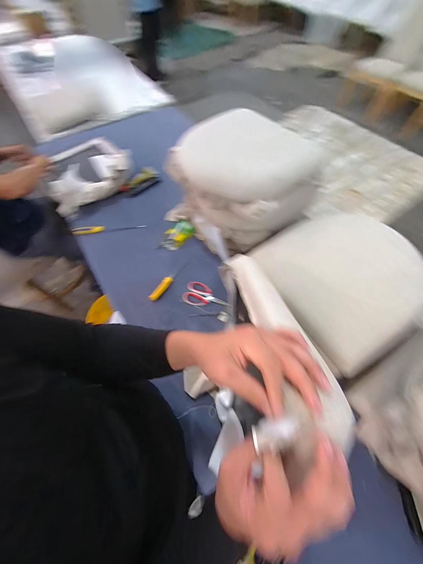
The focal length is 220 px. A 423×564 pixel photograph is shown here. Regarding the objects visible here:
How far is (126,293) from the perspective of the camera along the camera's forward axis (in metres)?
0.916

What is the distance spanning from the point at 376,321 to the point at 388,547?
508 mm

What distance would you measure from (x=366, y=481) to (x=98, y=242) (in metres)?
1.292

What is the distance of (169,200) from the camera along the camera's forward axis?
3.688 ft

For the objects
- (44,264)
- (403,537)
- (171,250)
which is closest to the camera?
(403,537)

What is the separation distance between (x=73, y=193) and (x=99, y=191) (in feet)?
0.382

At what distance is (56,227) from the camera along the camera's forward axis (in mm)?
1174

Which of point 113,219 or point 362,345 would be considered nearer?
point 362,345

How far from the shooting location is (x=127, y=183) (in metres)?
1.153

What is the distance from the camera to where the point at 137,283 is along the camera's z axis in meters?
0.930

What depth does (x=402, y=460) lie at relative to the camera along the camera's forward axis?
1.706ft

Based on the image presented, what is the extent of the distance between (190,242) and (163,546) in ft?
2.874

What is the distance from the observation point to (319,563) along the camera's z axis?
51.2 cm

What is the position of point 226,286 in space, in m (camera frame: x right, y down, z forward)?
(0.041, 0.013, 0.604)

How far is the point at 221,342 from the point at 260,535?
175mm

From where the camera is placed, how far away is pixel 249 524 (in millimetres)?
204

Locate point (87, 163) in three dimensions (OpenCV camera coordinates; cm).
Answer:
(-64.6, -61.8, 112.8)

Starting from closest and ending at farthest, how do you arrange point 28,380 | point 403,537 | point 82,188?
point 28,380 < point 403,537 < point 82,188

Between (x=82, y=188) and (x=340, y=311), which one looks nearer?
(x=340, y=311)

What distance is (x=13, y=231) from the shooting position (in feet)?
3.661

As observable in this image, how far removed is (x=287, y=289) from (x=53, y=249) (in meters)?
1.260

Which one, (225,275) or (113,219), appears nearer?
(225,275)

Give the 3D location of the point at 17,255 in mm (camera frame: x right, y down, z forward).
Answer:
(-1053, -143, 1176)
